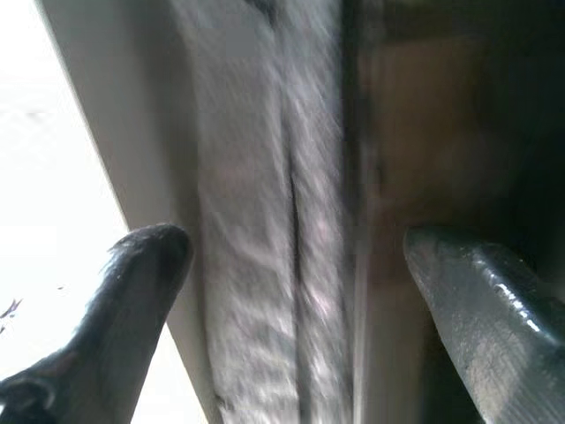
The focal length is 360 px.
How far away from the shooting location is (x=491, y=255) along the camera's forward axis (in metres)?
0.073

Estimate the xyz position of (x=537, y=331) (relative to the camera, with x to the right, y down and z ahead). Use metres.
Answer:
(0.044, 0.021, 0.061)

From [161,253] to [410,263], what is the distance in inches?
2.58

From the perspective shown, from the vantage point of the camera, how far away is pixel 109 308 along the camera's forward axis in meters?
0.062

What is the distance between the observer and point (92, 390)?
0.062 m

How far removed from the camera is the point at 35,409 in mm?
56

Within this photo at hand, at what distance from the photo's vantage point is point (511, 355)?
0.213ft

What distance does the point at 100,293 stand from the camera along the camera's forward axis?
0.204 feet

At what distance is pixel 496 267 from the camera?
72mm

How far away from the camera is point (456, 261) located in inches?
2.98

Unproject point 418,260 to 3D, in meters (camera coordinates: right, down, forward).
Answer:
(0.036, 0.014, 0.094)

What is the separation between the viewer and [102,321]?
61 mm

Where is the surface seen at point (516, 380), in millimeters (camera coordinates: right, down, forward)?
(42, 31, 64)

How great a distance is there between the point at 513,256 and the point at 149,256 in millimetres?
77

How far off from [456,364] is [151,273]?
71mm

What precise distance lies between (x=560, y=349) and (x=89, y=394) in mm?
74

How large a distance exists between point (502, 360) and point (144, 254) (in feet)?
0.246

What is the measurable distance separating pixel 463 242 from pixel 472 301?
17mm
